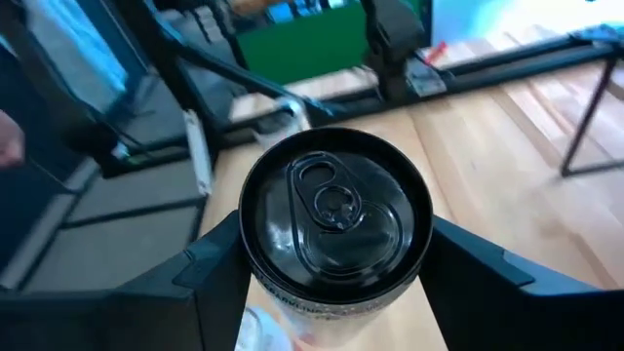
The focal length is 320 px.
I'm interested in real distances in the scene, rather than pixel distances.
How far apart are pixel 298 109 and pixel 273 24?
47.16 inches

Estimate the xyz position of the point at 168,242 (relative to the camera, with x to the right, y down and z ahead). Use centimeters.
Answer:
(-23.3, 11.1, 51.9)

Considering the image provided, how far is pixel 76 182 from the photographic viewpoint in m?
2.407

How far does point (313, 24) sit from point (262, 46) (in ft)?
0.871

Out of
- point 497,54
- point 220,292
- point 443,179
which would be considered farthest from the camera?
point 497,54

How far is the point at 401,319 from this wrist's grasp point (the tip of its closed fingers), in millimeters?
288

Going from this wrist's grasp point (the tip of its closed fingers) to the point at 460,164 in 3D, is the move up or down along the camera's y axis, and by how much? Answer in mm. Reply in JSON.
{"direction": "up", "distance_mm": 34}

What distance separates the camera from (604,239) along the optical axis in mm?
343

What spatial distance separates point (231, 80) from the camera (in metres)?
0.541

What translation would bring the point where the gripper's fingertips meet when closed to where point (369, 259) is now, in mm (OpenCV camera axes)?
(4, 3, -29)

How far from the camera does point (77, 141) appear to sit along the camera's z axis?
24.02 inches

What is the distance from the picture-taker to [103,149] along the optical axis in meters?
0.654

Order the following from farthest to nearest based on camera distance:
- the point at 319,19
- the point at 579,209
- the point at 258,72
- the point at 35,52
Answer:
the point at 258,72 > the point at 319,19 > the point at 35,52 > the point at 579,209

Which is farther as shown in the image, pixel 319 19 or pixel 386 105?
pixel 319 19

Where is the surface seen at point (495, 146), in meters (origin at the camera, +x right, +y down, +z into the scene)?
(0.276, -0.041, 0.469)

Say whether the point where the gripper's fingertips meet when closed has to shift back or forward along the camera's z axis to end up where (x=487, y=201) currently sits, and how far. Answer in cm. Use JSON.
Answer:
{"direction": "forward", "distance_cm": 30.4}

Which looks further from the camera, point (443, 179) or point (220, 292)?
point (443, 179)

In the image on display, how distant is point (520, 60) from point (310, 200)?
65.2cm

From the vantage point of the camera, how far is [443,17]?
2052 millimetres

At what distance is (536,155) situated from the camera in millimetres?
440

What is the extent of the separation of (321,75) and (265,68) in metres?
0.285

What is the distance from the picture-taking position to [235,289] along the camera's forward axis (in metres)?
0.082

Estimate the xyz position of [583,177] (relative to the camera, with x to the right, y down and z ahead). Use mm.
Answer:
(346, 4, 398)

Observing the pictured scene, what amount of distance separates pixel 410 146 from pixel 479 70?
21.8 centimetres

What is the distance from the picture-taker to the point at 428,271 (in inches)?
3.66

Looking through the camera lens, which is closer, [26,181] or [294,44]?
[294,44]

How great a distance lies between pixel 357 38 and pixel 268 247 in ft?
5.158
